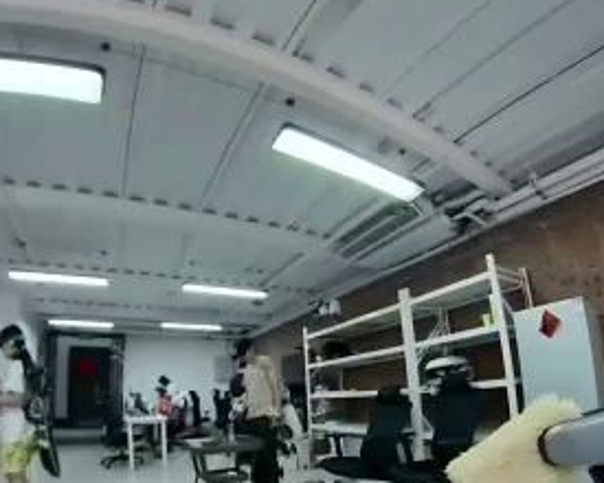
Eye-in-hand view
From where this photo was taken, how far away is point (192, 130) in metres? Estimated at 2.47m.
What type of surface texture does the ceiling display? Ribbed, with long parallel seams
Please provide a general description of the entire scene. The photo shows an indoor workspace with a high white ceiling and several bright rectangular lights. People are standing in the room among desks and chairs, and white shelving stands along a brown wall on the right. A pale yellow, sponge-like object is visible in the lower right corner.
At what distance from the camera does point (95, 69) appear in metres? It's about 1.50m away.
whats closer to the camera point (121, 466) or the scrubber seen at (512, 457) The scrubber seen at (512, 457).
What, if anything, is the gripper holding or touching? The gripper at the lower right appears to be holding a pale yellow, sponge-like object.
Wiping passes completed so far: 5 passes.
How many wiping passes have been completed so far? 5 passes
